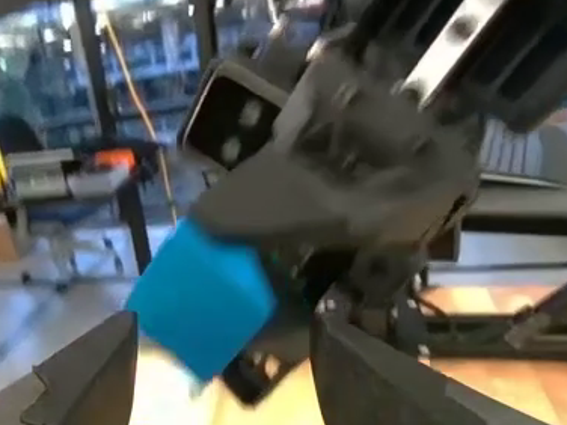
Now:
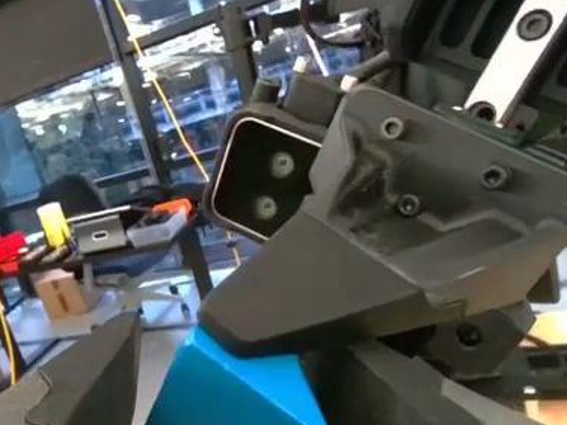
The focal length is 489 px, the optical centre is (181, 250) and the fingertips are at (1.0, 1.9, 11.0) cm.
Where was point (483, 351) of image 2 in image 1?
[385, 281]
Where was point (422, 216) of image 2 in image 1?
[358, 165]
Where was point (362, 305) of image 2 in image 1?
[306, 222]
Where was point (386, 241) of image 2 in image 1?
[329, 180]
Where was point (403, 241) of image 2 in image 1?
[341, 181]
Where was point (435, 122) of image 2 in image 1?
[378, 95]
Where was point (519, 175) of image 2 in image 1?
[433, 143]
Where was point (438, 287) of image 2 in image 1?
[359, 217]
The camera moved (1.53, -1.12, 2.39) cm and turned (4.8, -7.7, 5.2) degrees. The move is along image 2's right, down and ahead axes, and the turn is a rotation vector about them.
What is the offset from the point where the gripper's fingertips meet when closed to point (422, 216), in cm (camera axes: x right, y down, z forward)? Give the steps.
In image 1: (358, 165)
Lens distortion: small
Without the rotation = (358, 165) rotated by (-4.8, 7.7, -5.2) degrees = (426, 184)
Parallax in y = 184 - 216 = -32 px
Pixels from centre = 184 - 250 = -66 px
Depth = (focal length × move down - pixels from centre × move ahead) / parallax = (489 × (-1.12) - (-66) × 2.39) / (-32) = (-547.68 - (-157.74)) / (-32) = -389.94 / (-32) = 12.2 cm
Right of the camera = (x - centre x) × depth / focal length = (422 - 181) × 12.2 / 489 = 6.0 cm
Down from the camera = (y - centre y) × depth / focal length = (216 - 250) × 12.2 / 489 = -0.8 cm
From the fingertips = (right, down, depth) - fingertips = (6.0, -0.8, 12.2) - (1.0, 1.9, 11.0) = (5.0, -2.7, 1.2) cm
Would closing now pinch that exact spot? no
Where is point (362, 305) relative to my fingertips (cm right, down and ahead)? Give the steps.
In image 1: (306, 222)
Lens distortion: small
Without the rotation = (306, 222) rotated by (-4.8, 7.7, -5.2) degrees = (377, 248)
Parallax in y = 248 - 305 = -57 px
Pixels from centre = 248 - 250 = -2 px
Depth = (focal length × move down - pixels from centre × move ahead) / parallax = (489 × (-1.12) - (-2) × 2.39) / (-57) = (-547.68 - (-4.78)) / (-57) = -542.9 / (-57) = 9.5 cm
Right of the camera = (x - centre x) × depth / focal length = (362 - 181) × 9.5 / 489 = 3.5 cm
Down from the camera = (y - centre y) × depth / focal length = (305 - 250) × 9.5 / 489 = 1.1 cm
From the fingertips = (right, down, depth) - fingertips = (3.5, 1.1, 9.5) - (1.0, 1.9, 11.0) = (2.5, -0.8, -1.5) cm
Would closing now pinch that exact spot? maybe
